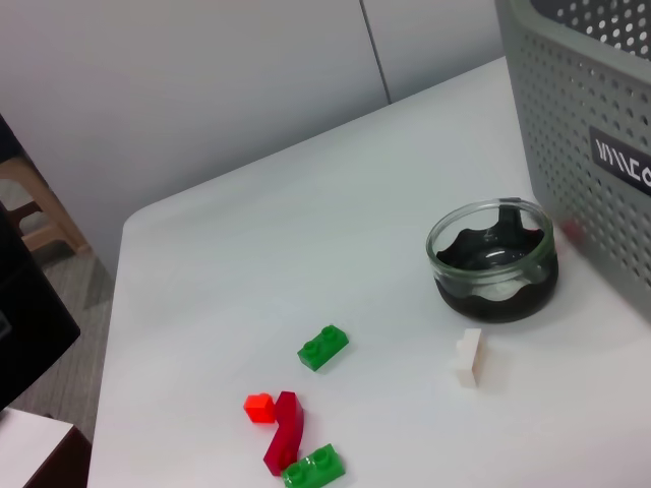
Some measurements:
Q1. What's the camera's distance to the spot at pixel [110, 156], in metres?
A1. The depth is 0.673 metres.

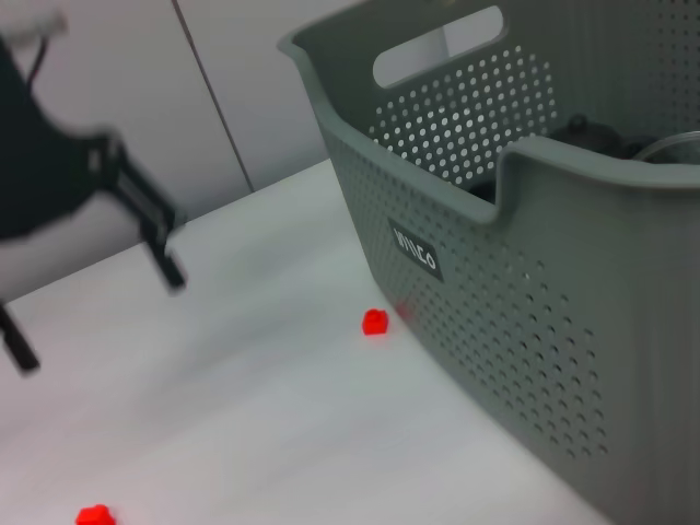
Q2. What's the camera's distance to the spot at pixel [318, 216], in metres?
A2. The depth is 0.626 metres.

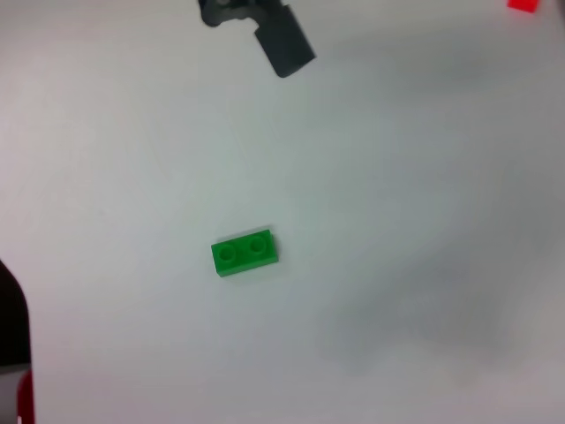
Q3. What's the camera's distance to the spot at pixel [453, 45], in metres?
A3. The depth is 0.302 metres.

